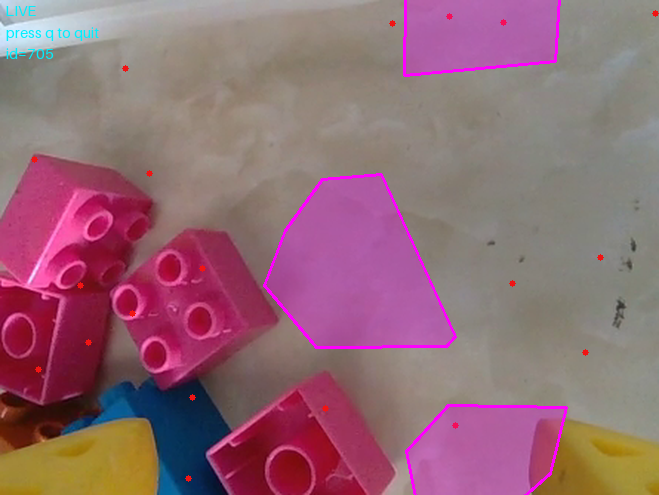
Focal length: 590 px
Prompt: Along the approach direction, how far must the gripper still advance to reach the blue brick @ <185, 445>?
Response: Around 1.6 inches forward.

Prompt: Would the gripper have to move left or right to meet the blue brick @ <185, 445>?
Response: Should be left.

